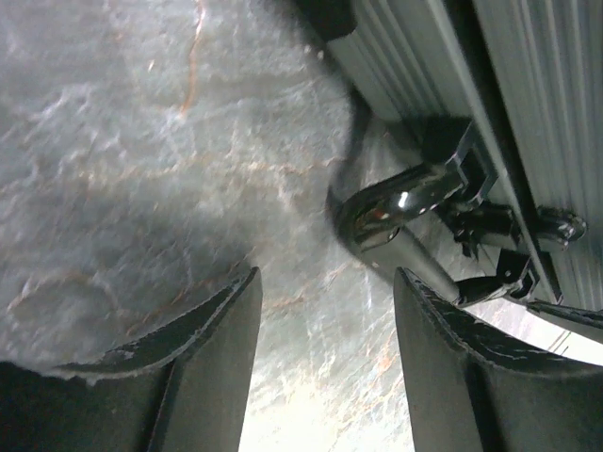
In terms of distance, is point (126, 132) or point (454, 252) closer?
point (126, 132)

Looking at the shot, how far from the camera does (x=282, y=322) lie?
16.9cm

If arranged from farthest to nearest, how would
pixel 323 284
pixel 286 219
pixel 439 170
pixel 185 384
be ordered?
pixel 323 284, pixel 286 219, pixel 439 170, pixel 185 384

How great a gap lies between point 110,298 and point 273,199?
0.063m

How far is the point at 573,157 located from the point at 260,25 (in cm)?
11.4

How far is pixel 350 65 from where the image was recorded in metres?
0.135

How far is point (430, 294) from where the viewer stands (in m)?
0.113

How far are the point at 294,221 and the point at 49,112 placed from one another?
89mm

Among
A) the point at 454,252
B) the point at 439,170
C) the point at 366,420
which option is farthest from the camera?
the point at 454,252

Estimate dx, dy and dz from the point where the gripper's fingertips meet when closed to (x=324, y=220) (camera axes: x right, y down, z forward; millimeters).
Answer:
(1, -21, 27)

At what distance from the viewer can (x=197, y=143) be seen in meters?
0.128

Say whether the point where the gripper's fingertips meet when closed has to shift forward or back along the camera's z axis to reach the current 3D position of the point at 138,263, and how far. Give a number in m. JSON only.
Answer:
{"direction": "back", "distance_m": 0.027}

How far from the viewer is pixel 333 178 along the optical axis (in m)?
0.175

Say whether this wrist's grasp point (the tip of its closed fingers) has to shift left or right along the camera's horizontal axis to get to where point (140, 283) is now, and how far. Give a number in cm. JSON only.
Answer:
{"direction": "left", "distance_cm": 5.7}

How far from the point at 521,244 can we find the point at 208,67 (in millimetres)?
161

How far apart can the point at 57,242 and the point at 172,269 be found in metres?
0.033

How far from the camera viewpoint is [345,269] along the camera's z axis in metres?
0.193

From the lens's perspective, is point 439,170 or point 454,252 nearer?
point 439,170

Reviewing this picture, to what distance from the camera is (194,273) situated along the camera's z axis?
0.136 meters

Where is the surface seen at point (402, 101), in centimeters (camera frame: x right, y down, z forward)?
(3.6, -4.4, 14.1)

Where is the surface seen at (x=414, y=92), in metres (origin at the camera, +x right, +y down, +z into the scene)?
(0.038, -0.045, 0.134)

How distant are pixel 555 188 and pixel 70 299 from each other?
16.9 centimetres

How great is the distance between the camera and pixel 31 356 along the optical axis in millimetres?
107

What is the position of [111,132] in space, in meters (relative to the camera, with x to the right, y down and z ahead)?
(-0.050, -0.025, 0.110)

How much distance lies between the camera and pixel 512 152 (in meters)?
0.146

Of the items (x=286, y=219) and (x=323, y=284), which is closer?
(x=286, y=219)

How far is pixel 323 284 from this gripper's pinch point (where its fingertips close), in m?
0.035
